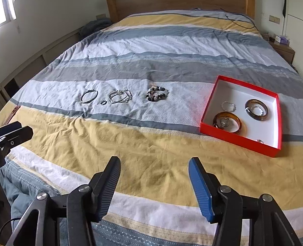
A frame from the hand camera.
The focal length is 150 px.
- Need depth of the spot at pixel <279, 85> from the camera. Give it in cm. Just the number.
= 40.7
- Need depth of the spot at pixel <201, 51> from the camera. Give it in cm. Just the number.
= 65.5
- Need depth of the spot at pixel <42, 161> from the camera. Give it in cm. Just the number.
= 33.5
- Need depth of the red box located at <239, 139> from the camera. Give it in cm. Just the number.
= 28.3
